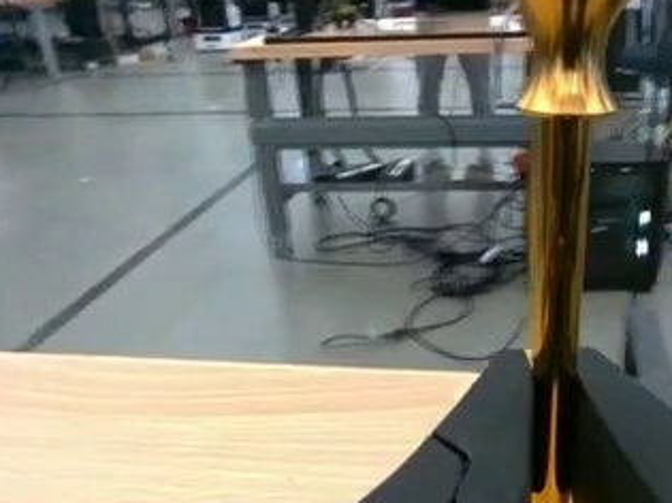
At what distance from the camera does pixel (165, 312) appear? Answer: 2.544 meters, roughly.
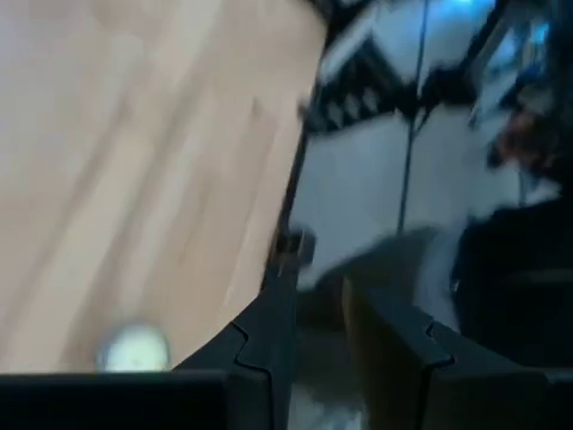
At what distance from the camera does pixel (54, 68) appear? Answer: 0.331 meters, roughly.
